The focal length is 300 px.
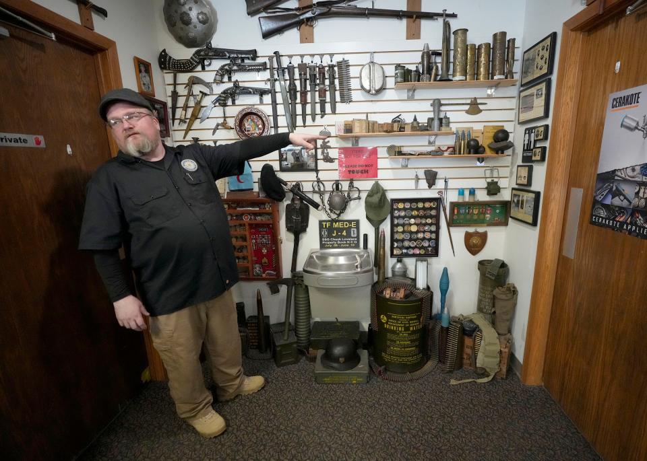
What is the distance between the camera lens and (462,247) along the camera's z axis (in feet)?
8.66

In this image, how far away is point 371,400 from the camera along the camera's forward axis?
211 centimetres

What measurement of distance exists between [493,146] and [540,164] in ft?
1.18

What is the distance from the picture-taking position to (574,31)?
1.73 m

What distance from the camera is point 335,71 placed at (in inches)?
95.0

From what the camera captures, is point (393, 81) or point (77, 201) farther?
point (393, 81)

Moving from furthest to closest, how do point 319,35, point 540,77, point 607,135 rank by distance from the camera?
point 319,35, point 540,77, point 607,135

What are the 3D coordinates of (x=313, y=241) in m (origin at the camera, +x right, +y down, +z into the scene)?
(-0.09, 0.10, 2.69)

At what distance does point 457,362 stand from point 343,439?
109cm

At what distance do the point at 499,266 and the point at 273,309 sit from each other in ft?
6.59

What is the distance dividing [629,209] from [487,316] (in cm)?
136

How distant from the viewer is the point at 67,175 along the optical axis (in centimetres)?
170

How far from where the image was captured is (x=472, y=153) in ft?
7.64

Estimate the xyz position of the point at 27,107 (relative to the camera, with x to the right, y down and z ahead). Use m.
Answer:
(-1.48, -0.62, 1.51)

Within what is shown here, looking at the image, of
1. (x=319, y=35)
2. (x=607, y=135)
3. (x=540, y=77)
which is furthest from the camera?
(x=319, y=35)

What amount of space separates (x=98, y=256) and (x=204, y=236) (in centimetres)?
50

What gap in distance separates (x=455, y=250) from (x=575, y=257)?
90cm

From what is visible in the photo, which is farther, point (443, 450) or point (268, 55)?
point (268, 55)

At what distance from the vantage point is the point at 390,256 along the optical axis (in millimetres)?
2686

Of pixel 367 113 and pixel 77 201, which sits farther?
pixel 367 113

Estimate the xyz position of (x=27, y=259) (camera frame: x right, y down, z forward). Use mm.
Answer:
(-1473, 144, 1502)

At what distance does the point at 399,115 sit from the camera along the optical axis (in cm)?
244

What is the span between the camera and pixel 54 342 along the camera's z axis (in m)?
1.62
